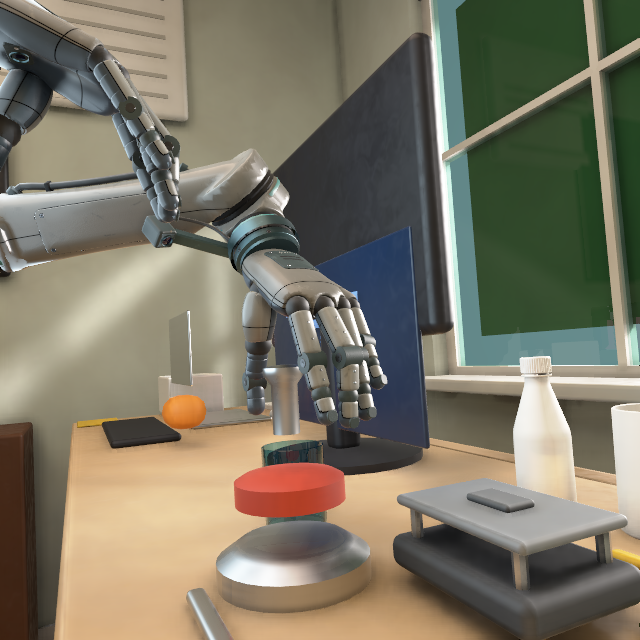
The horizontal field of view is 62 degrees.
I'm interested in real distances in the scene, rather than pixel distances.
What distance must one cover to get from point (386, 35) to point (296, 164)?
142.4 cm

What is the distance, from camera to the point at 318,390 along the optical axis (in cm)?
36.9

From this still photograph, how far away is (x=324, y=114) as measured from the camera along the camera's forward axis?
2.426 m

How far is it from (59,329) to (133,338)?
253 millimetres

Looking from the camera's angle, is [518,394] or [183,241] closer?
[183,241]

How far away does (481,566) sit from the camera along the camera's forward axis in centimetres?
34.0

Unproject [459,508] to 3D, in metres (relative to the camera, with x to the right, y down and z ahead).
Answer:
(0.096, 0.129, 0.366)

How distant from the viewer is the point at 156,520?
0.605 metres

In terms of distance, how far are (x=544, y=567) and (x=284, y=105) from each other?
2312 millimetres

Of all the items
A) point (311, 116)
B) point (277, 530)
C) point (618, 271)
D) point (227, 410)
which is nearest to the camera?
point (277, 530)

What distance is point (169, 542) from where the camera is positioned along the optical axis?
529 millimetres

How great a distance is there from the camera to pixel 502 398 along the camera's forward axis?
159.8 cm

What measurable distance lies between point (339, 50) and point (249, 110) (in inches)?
22.56

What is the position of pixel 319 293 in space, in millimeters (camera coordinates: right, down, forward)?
(0, -20, 399)

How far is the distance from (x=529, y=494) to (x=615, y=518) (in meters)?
0.067

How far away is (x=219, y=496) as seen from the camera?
2.278 ft

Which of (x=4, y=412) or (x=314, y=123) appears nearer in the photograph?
(x=4, y=412)

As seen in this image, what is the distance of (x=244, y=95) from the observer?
2.273m

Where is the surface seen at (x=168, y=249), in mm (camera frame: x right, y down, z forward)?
(-593, -276, 2088)

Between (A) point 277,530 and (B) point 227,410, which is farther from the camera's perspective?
(B) point 227,410

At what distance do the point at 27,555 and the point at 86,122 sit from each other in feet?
4.897

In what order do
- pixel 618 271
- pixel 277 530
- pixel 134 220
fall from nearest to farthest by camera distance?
pixel 277 530, pixel 134 220, pixel 618 271

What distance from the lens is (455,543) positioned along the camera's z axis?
1.255ft
